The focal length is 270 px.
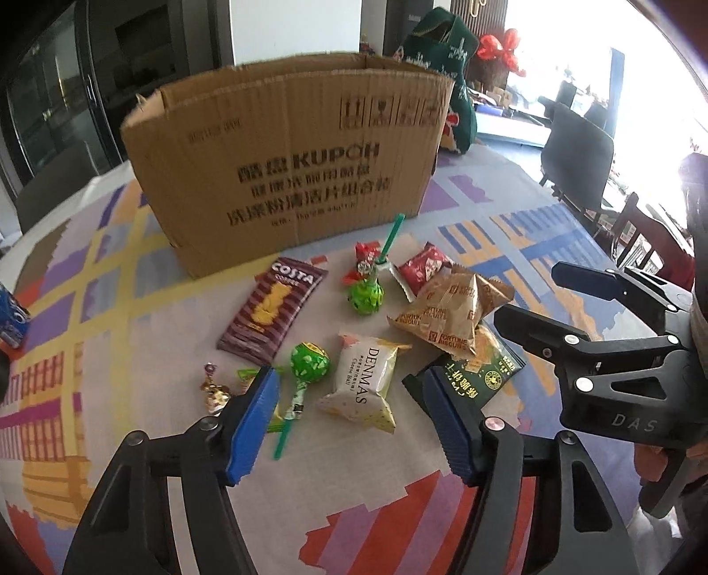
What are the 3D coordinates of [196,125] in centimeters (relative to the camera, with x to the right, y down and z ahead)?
(-8.7, -9.9, 11.2)

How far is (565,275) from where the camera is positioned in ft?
0.487

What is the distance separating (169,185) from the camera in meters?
0.134

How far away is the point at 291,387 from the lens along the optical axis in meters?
0.165

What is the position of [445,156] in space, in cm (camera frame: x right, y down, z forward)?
(14.5, -22.0, 35.6)

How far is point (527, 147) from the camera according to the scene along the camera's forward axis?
7.320 ft

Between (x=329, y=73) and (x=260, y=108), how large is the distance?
4.5 cm

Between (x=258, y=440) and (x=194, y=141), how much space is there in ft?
0.519

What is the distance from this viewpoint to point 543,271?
0.780 ft

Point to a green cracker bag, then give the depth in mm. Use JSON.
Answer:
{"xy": [480, 374], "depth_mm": 166}

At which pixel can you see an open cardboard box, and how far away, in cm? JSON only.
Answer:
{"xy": [283, 168], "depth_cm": 16.4}

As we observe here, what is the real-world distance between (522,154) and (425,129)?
9.513ft

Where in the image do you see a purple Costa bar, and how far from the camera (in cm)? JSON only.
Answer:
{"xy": [272, 310], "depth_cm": 19.0}

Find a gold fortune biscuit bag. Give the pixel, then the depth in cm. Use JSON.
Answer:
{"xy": [452, 316], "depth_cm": 16.3}

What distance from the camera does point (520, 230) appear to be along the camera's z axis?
0.271 m

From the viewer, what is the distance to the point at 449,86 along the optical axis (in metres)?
0.144

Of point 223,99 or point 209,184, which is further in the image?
point 209,184

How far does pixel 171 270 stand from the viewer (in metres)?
0.219

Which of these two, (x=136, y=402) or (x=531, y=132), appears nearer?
(x=136, y=402)

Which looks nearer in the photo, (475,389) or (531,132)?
(475,389)

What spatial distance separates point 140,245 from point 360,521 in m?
0.336
